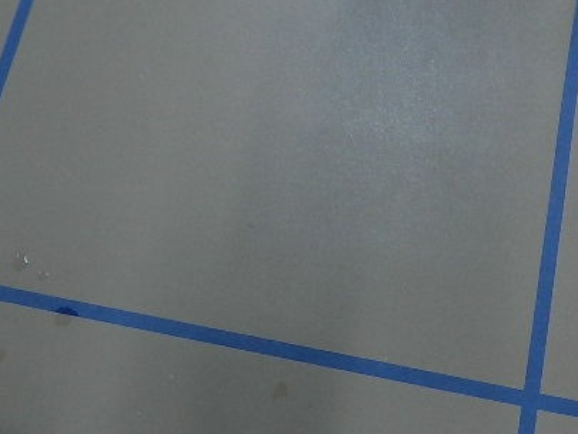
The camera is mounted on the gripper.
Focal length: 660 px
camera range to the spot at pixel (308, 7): 481 mm
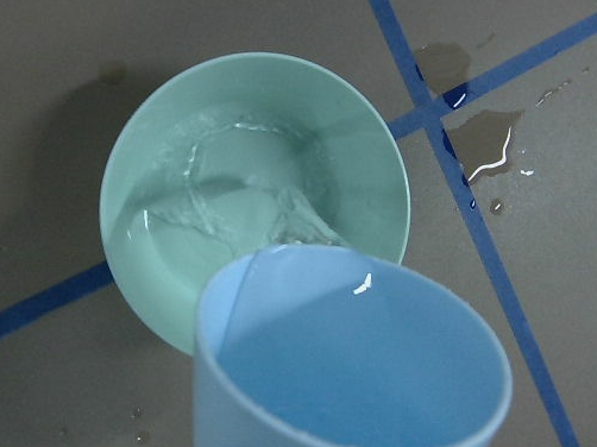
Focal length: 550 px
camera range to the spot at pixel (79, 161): 228 mm
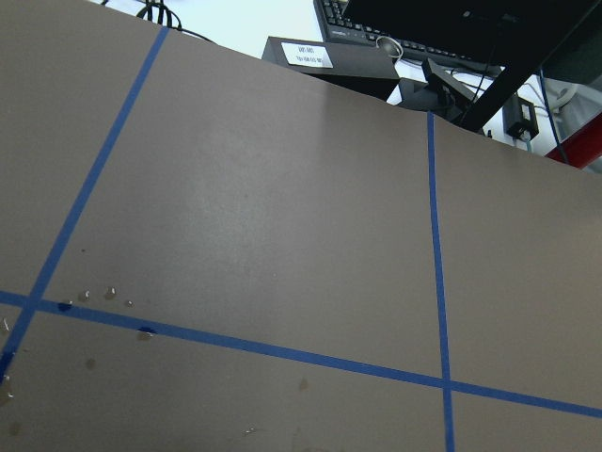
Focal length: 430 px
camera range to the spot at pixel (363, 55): 754 mm
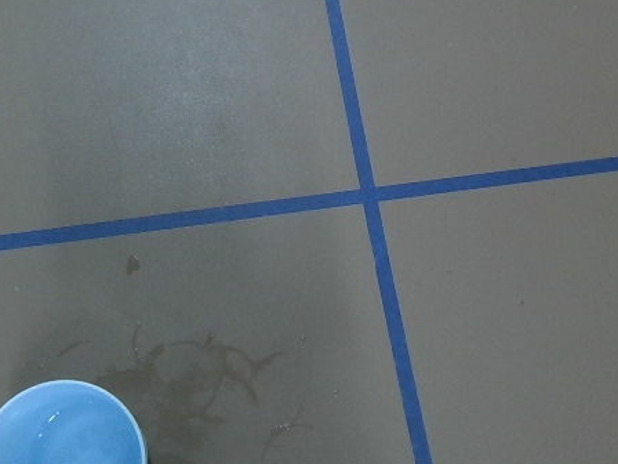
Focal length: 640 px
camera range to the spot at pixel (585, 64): 461 mm
